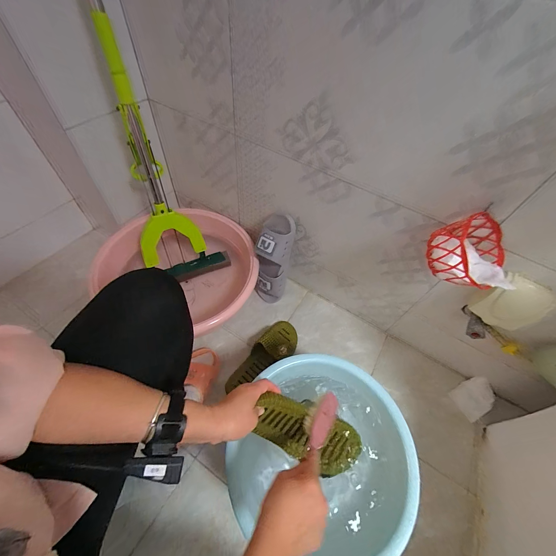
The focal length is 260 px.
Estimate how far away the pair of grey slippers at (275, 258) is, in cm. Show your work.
Endpoints: (281, 213), (264, 301)
Physical size ≈ 27.6 cm
Apparent size = √((281 - 264)² + (301 - 213)²) = 90 px
Distance from the camera = focal length × physical size / apparent size = 260 × 27.6 / 90 = 79.7 cm
